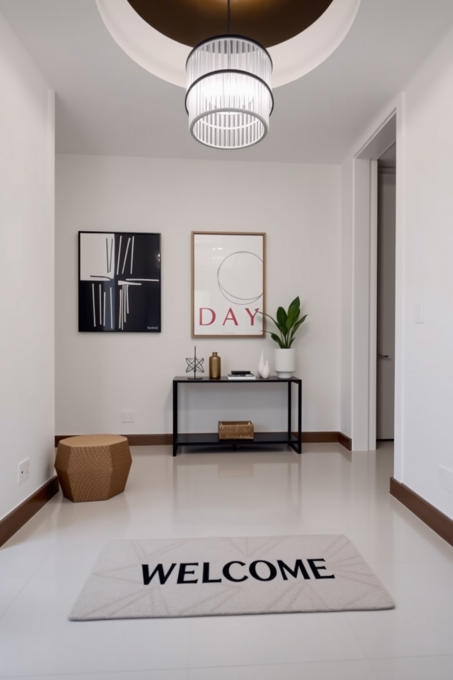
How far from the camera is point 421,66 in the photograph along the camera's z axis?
8.21 ft

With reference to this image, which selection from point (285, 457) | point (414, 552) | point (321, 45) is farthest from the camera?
point (285, 457)

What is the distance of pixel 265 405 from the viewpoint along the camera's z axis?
13.3ft

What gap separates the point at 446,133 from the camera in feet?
7.29

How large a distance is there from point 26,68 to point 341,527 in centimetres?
313

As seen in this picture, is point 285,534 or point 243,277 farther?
point 243,277

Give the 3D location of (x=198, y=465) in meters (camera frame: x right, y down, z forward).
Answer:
(-0.23, 1.02, 3.43)

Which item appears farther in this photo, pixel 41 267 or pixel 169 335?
pixel 169 335

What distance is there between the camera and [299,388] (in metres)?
3.68

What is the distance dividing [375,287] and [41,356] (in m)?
2.83

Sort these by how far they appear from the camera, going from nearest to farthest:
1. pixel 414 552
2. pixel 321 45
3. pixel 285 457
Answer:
pixel 414 552 < pixel 321 45 < pixel 285 457

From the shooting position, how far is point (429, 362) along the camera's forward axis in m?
2.38

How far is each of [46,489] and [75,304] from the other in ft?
6.01

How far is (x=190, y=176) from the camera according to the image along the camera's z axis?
3.99 metres

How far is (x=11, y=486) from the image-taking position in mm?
2188

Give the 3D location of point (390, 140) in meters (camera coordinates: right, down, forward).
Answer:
(1.29, -1.58, 3.32)

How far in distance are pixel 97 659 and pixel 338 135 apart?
369 centimetres

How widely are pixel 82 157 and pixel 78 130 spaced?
512 millimetres

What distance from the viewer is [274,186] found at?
4066 mm

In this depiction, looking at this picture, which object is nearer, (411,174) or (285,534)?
(285,534)

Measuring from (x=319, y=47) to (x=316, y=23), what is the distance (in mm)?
135

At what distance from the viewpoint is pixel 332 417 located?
4133 mm

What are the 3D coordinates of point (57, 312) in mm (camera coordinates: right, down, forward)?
(-1564, -255, 3887)
